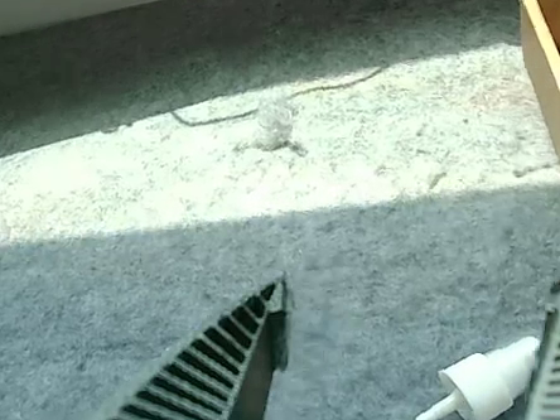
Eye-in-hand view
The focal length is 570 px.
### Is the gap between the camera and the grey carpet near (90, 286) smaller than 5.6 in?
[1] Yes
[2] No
2

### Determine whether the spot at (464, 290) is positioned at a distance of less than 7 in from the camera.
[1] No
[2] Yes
1

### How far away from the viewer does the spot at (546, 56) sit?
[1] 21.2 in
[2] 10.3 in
2

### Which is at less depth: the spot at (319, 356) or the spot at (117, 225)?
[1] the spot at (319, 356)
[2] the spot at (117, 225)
1

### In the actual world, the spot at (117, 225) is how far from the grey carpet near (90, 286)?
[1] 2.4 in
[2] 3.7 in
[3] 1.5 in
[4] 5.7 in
3

